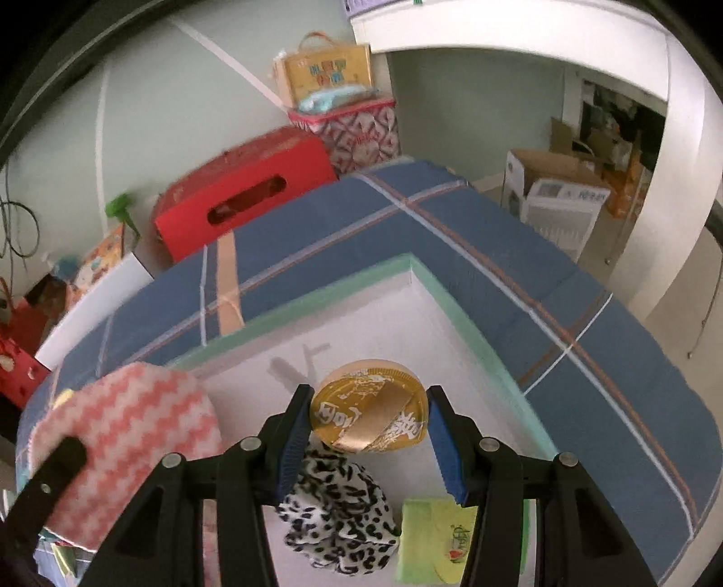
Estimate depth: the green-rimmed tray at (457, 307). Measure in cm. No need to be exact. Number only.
16
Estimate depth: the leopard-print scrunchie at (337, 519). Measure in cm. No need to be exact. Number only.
10
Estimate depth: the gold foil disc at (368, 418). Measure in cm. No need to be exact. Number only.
11
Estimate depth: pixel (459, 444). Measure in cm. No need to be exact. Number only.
8
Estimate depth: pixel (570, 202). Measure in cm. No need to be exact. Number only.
40
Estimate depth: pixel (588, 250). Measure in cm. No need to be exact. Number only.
76
